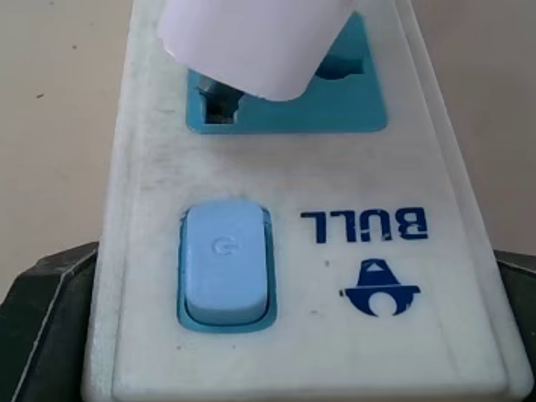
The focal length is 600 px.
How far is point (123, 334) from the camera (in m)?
0.07
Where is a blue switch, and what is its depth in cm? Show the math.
Location: (225, 271)
Edge pixels: (181, 264), (268, 264)
Size in the image = 268 - 181 = 87 px
Actual size ~ 1.1 cm
Depth = focal length * actual size / size in the image = 600 * 1.1 / 87 = 7.6 cm
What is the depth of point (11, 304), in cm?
7.3
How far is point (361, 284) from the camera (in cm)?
7.8
